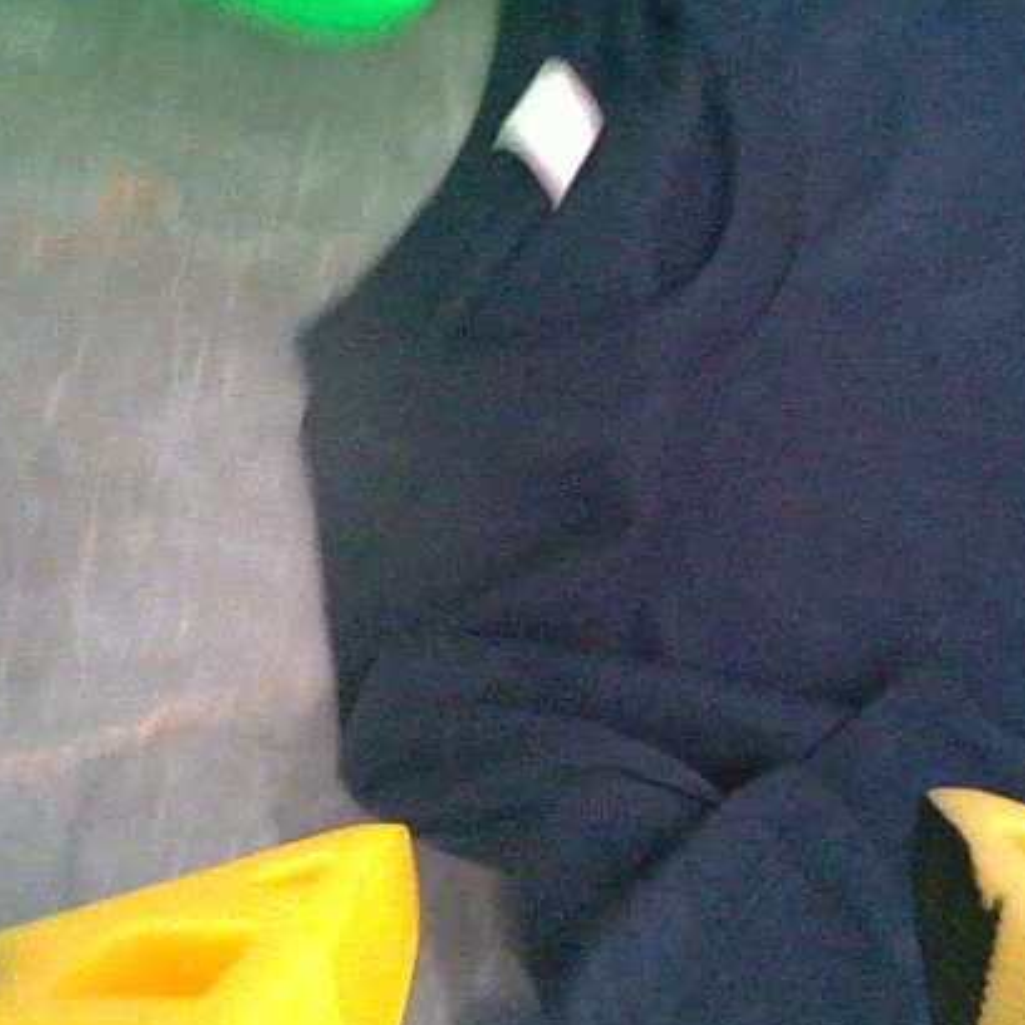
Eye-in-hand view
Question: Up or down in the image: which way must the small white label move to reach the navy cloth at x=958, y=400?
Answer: down

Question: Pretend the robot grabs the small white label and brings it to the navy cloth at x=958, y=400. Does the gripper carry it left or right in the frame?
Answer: right

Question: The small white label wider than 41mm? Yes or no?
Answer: no

